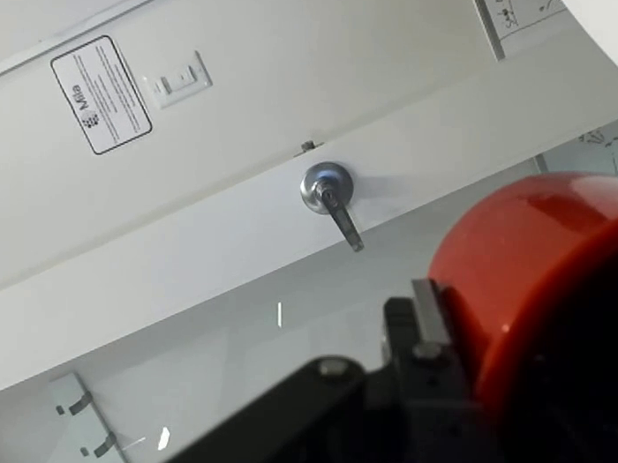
Input: Find the distance between the surface at (189,100) and the camera. Tell me briefly.
Output: About 1.40 m from the camera.
Input: distance the surface at (189,100) and the surface at (484,78)
Tell me briefly.
Output: 0.61 m or so.
Input: Report the point-to-point distance between the surface at (41,290) and the surface at (169,302). Tell me briefly.
Output: It comes to 0.25 m.
Input: Work out how far the surface at (463,331) is from the surface at (346,379). Tell me briefly.
Output: Estimated: 0.03 m.
